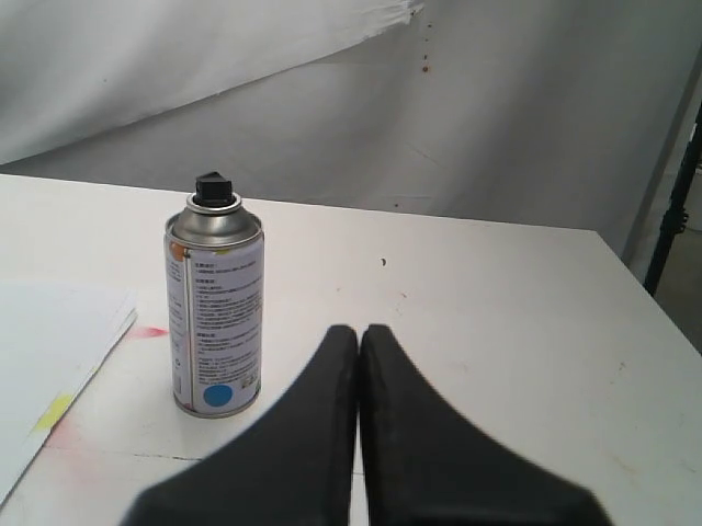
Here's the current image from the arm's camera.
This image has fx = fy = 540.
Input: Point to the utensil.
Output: Not in view
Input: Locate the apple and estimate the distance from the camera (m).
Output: Can't see any apple
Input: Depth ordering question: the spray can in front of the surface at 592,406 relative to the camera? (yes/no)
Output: Yes
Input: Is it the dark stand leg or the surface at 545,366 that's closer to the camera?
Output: The surface at 545,366
